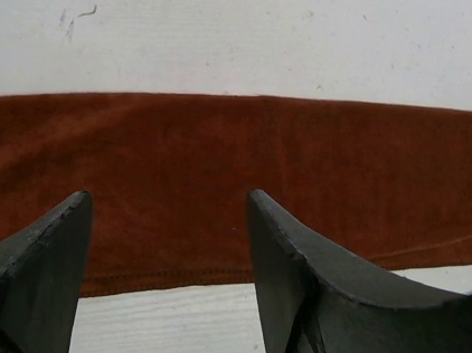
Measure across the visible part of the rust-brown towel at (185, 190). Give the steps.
True size ≈ 14.4 cm
Edges: (183, 95), (188, 284)
Size in pixels = √((188 − 183)² + (284 − 95)²) = 189 px
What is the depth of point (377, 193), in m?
0.39
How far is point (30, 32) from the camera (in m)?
0.32
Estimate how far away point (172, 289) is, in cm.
32.8
